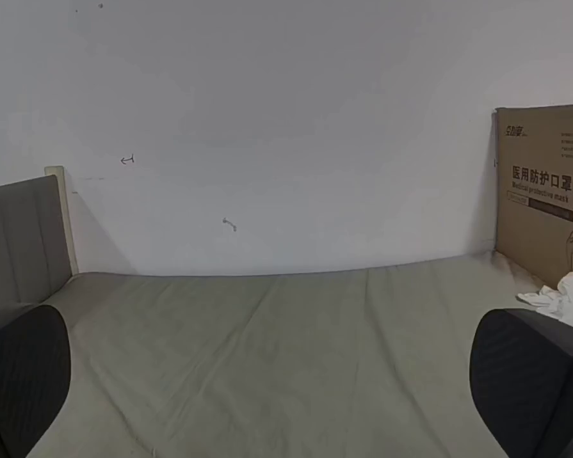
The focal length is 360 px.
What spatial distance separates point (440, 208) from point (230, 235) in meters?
0.711

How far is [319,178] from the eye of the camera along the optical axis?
1142 millimetres

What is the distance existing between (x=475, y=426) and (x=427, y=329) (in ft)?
1.050

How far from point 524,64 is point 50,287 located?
1794 mm

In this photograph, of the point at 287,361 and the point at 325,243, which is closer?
the point at 287,361

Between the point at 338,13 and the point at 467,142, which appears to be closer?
the point at 338,13

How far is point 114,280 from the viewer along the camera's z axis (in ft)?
3.748

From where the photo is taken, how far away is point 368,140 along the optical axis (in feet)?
3.643

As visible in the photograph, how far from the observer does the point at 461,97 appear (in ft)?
3.522

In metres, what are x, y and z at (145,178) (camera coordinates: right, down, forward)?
(-0.465, -0.152, 1.136)

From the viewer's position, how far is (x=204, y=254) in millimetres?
1207

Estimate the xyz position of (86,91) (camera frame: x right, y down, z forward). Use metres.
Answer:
(-0.687, -0.439, 1.051)

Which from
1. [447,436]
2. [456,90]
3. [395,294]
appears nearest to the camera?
[447,436]

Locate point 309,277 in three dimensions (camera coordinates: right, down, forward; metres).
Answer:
(0.072, 0.156, 1.148)

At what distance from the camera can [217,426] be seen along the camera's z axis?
0.551 metres

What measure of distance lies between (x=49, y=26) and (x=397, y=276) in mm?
1476

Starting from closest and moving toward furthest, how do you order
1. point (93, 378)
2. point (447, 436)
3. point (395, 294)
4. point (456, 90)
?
point (447, 436) < point (93, 378) < point (395, 294) < point (456, 90)

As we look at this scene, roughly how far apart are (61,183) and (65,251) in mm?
237

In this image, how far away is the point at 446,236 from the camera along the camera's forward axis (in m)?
1.204

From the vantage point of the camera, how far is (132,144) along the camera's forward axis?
1105mm

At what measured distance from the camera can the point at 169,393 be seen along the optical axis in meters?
0.626

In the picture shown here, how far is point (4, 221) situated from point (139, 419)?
2.180 feet
